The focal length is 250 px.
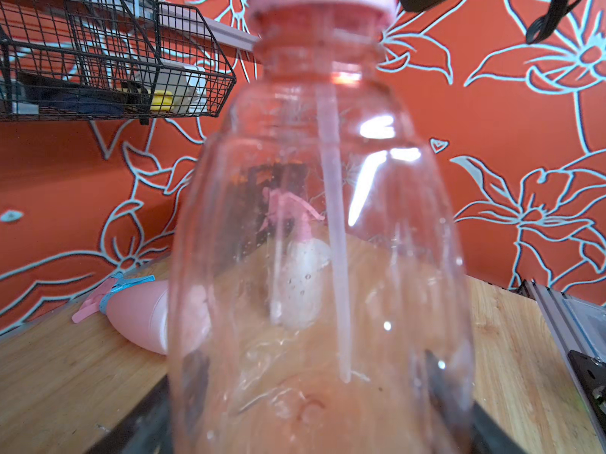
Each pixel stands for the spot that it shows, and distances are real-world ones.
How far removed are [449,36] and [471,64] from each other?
0.243ft

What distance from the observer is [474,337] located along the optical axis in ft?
1.389

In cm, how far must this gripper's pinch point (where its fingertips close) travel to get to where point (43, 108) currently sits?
31.8

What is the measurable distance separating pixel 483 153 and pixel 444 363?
48.8cm

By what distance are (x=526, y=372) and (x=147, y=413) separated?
0.516 m

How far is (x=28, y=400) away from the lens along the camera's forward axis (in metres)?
0.287

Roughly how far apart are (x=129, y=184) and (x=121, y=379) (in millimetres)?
287

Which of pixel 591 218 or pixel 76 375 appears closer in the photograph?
pixel 76 375

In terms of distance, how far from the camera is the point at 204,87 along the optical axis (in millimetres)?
336

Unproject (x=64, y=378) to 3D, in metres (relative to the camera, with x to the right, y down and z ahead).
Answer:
(-0.269, 0.161, 0.308)

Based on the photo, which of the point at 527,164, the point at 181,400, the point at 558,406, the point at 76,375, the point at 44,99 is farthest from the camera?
the point at 527,164

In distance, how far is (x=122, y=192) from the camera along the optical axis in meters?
0.447

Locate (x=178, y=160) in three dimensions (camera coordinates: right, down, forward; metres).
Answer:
(-0.248, -0.125, 0.521)

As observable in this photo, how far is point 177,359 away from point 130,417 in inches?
3.94

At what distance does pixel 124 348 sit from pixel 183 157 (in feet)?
1.101

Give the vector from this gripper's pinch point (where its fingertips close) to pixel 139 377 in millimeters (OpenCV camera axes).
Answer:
(-199, 120, 222)

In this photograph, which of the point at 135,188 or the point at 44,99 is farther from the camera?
the point at 135,188

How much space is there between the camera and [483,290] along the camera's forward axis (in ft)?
1.765

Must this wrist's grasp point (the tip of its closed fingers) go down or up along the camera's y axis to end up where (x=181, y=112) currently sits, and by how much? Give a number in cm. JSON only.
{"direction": "up", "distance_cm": 19.2}

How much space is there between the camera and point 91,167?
1.304ft

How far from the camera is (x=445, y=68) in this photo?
21.10 inches

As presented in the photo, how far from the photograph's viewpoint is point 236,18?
0.531 metres

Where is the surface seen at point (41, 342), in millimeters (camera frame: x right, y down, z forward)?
(-328, 135, 342)

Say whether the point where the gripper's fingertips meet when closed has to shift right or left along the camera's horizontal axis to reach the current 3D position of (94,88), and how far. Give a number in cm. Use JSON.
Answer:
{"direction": "left", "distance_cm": 20.6}

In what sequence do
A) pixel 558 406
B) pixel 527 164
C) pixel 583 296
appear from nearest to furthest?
pixel 558 406, pixel 527 164, pixel 583 296

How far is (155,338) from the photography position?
0.305m

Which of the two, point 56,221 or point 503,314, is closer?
point 56,221
